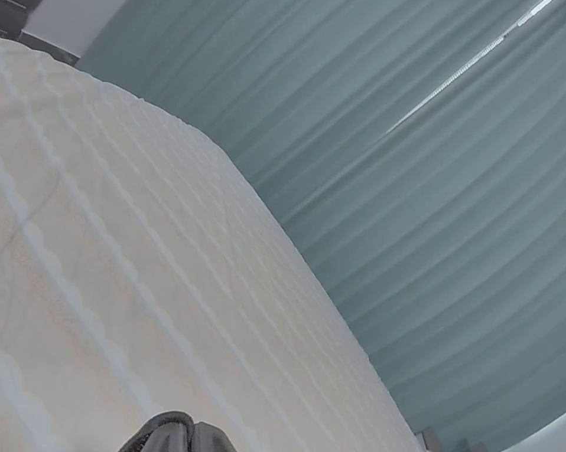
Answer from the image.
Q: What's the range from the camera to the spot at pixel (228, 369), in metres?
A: 0.295 m
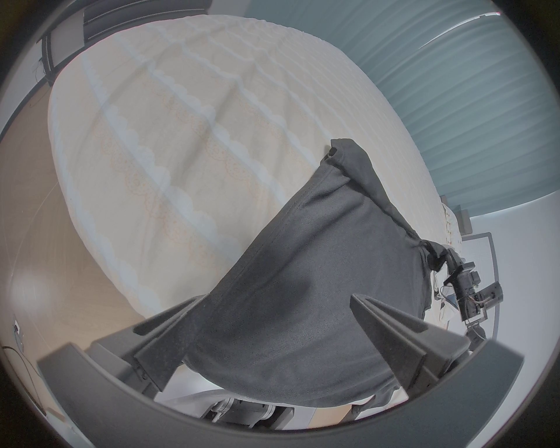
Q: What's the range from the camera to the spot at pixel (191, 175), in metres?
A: 0.118 m
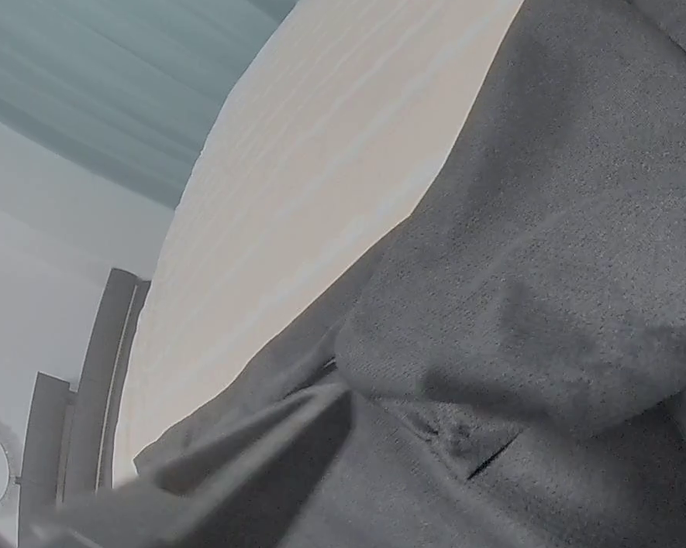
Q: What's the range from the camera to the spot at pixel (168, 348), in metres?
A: 0.604 m
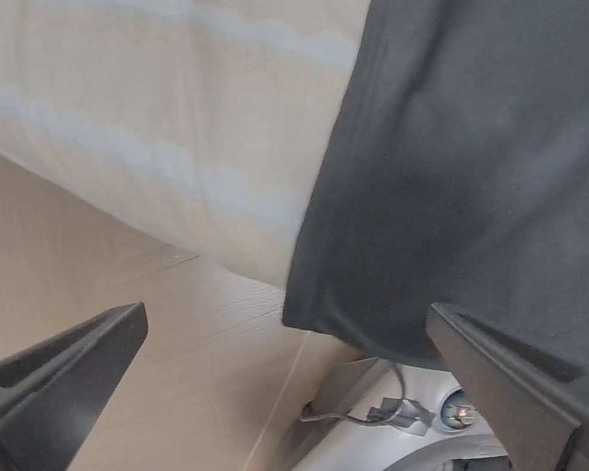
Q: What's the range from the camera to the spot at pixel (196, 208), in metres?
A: 0.133 m
